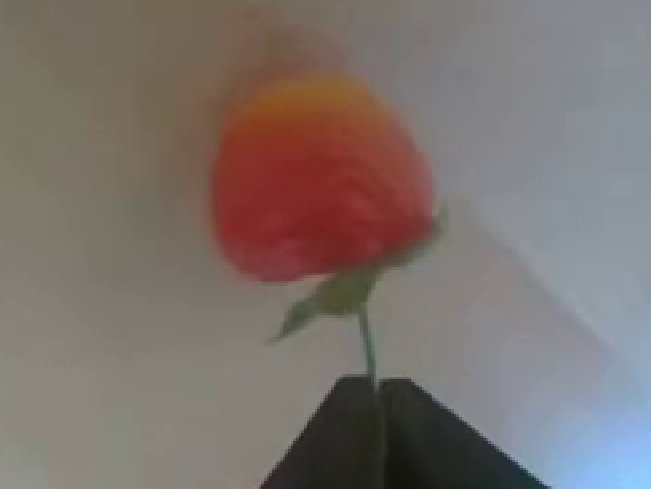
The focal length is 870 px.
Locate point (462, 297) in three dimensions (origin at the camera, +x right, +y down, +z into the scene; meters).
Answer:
(0.020, 0.008, 0.130)

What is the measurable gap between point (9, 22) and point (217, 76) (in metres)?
0.02

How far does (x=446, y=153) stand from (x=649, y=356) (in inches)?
2.29

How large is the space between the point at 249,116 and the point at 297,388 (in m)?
0.05

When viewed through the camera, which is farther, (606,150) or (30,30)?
(606,150)

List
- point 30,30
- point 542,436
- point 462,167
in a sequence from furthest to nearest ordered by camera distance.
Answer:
point 542,436
point 462,167
point 30,30

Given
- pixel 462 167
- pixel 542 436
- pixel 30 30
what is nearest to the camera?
pixel 30 30

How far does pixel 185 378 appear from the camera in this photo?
0.13 m

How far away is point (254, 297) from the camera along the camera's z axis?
12.4 centimetres

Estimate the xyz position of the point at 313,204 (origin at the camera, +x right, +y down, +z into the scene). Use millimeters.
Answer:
(-1, -5, 102)

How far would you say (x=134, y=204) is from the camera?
11.2 cm

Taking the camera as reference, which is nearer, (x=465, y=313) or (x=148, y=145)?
(x=148, y=145)

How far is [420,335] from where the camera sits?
0.436ft

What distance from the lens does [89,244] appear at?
4.46 inches

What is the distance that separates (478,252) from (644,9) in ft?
0.12

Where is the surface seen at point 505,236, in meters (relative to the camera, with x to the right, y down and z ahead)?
(0.026, -0.001, 0.126)

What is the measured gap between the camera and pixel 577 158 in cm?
12.2

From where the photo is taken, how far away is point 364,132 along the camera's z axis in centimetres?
10.4

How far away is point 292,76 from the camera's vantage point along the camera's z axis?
0.11 meters

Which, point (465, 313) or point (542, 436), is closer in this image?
point (465, 313)

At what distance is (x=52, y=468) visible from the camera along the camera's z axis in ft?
0.43
